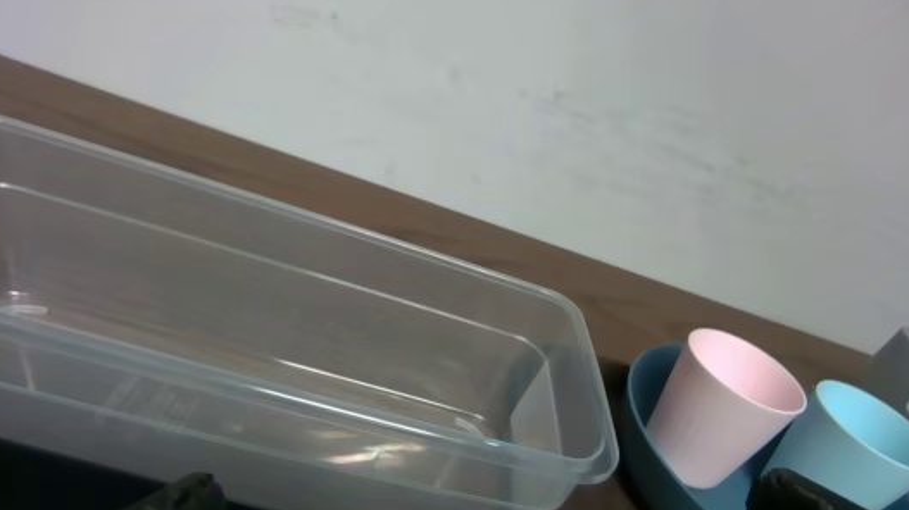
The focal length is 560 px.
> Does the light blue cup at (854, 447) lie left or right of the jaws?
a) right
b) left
a
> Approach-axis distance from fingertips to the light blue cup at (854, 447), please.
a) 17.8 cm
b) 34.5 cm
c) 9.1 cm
a
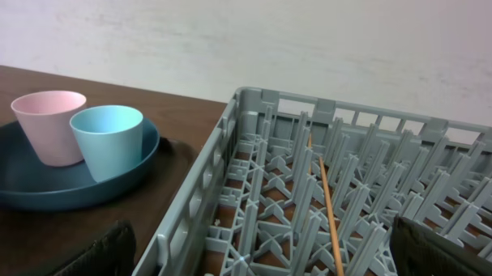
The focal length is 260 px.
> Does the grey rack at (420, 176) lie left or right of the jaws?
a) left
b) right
b
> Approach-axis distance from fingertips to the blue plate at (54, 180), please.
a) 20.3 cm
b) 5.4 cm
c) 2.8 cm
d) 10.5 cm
a
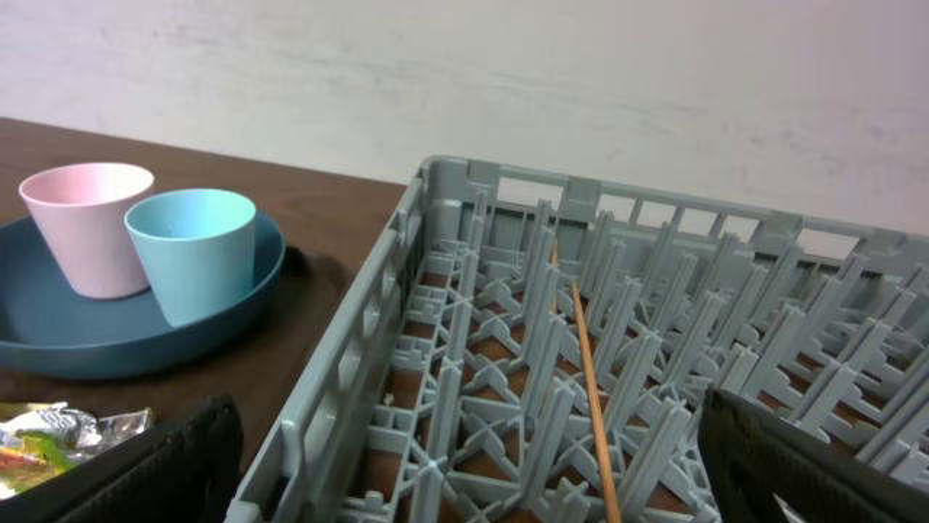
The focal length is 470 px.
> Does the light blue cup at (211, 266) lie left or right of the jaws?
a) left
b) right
a
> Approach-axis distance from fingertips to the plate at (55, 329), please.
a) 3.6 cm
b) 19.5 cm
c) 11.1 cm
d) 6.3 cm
b
